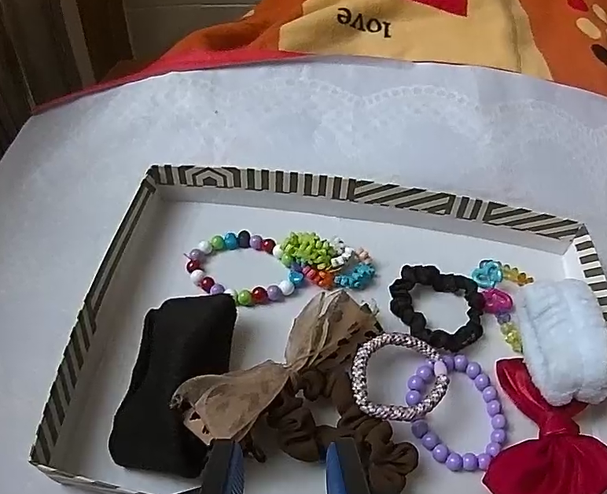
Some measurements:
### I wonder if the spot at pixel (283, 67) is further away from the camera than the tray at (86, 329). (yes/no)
yes

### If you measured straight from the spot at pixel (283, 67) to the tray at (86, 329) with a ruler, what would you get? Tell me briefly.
Approximately 276 mm.

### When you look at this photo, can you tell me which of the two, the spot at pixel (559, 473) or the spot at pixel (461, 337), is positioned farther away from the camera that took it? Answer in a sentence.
I think the spot at pixel (461, 337).

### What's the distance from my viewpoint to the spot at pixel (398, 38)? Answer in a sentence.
That's 427 mm.

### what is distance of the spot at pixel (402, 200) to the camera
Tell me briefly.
342 mm or so.

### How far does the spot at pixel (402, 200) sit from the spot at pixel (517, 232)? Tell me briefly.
Approximately 94 mm.

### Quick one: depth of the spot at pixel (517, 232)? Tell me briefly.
Approximately 343 mm.

